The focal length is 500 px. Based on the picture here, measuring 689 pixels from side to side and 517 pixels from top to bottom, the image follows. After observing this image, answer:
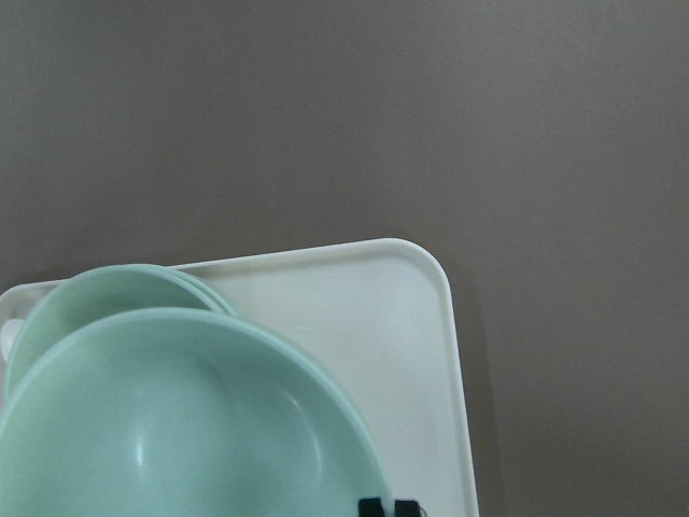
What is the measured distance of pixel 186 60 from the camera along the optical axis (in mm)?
317

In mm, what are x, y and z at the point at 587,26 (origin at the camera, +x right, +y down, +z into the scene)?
(134, -128, 276)

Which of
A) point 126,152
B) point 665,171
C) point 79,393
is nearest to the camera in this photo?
point 79,393

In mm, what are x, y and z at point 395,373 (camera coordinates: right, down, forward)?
(30, 69, 296)

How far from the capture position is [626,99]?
273 millimetres

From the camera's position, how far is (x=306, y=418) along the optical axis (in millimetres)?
212

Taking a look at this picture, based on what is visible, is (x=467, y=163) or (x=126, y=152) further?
(x=126, y=152)

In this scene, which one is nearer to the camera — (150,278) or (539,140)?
(539,140)

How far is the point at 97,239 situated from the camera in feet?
1.083

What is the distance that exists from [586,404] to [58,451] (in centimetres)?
26.1

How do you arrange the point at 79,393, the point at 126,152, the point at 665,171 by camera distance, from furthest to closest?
the point at 126,152 → the point at 665,171 → the point at 79,393

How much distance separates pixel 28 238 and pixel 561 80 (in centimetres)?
35.3

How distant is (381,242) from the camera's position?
293 millimetres

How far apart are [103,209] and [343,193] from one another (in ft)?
0.529

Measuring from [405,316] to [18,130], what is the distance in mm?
289

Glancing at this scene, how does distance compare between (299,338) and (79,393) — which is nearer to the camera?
(79,393)

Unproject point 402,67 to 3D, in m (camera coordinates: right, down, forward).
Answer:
(0.033, -0.112, 0.294)

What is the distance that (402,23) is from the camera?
0.293m

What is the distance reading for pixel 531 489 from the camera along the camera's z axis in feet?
0.936

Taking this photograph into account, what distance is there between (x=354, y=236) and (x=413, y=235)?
35 mm

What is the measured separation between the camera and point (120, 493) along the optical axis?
0.650ft

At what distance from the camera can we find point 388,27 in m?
0.295

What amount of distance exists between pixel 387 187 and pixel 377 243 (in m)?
0.034
